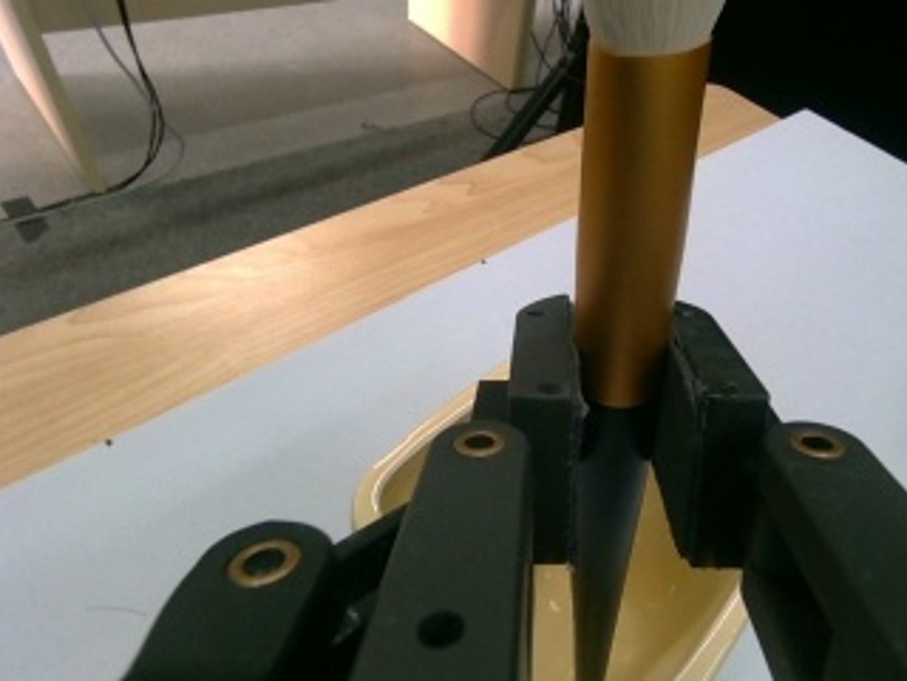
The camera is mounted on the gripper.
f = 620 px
Assuming x increases rightward, does the copper ferrule have a smaller x-coordinate than the image's centre pixel? Answer: no
Between saying the copper ferrule is on the photo's right and saying it is on the photo's left, which is the mistake, the first or the second? Answer: the second
